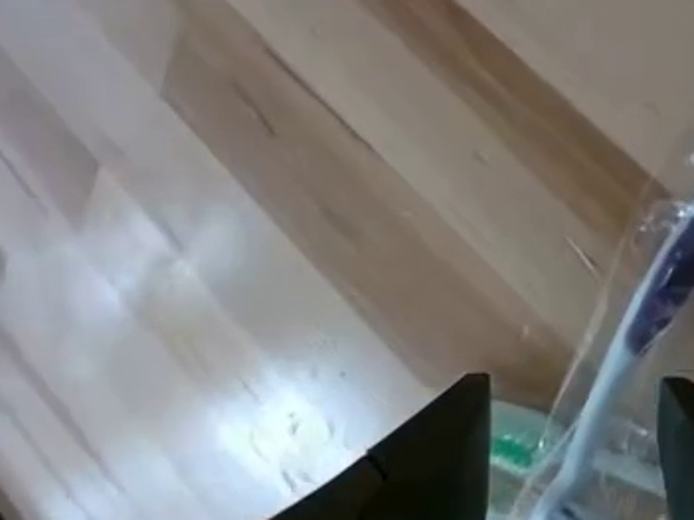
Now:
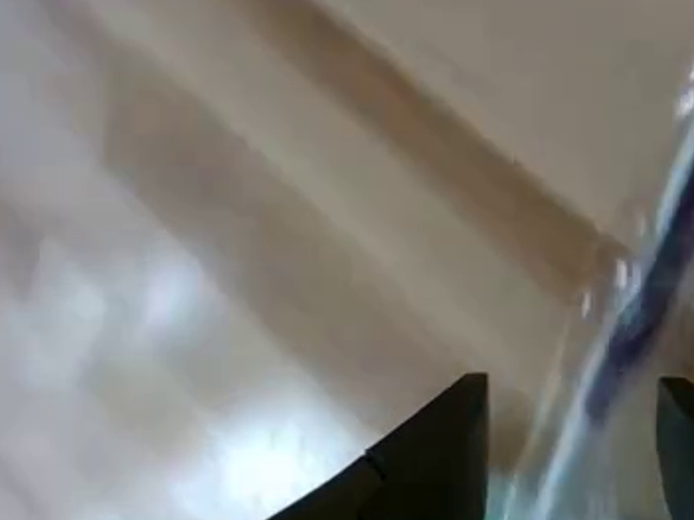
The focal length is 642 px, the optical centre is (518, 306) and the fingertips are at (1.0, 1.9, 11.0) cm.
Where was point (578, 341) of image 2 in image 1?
[623, 278]
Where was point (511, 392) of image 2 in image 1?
[552, 325]
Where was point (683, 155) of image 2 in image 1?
out of view
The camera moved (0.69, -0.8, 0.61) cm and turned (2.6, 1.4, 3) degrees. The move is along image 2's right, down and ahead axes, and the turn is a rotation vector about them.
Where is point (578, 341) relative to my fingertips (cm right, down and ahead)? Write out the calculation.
In image 1: (623, 278)
Lens distortion: small
Corrected for the turn = (623, 278) rotated by (-2.6, -1.4, -3) degrees = (606, 302)
Disparity in y = 302 - 341 = -39 px
Pixels from centre = 302 - 306 = -4 px
Depth = (focal length * move down - pixels from centre * move ahead) / disparity = (642 * (-0.8) - (-4) * 0.61) / (-39) = (-513.6 - (-2.44)) / (-39) = -511.16 / (-39) = 13.1 cm
Right of the camera = (x - centre x) * depth / focal length = (578 - 518) * 13.1 / 642 = 1.2 cm
Down from the camera = (y - centre y) * depth / focal length = (341 - 306) * 13.1 / 642 = 0.7 cm
From the fingertips = (right, down, depth) - fingertips = (1.2, 0.7, 13.1) - (1.0, 1.9, 11.0) = (0.2, -1.2, 2.1) cm
Would closing now pinch that exact spot? no
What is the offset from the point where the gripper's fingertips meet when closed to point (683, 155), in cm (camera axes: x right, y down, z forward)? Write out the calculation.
In image 1: out of view, so can't triangulate
Depth: about 11.9 cm
Right of the camera = (x - centre x) * depth / focal length = (683 - 518) * 11.9 / 642 = 3.1 cm
Down from the camera = (y - centre y) * depth / focal length = (155 - 306) * 11.9 / 642 = -2.8 cm
From the fingertips = (right, down, depth) - fingertips = (3.1, -2.8, 11.9) - (1.0, 1.9, 11.0) = (2.1, -4.7, 0.9) cm
Would closing now pinch that exact spot? no
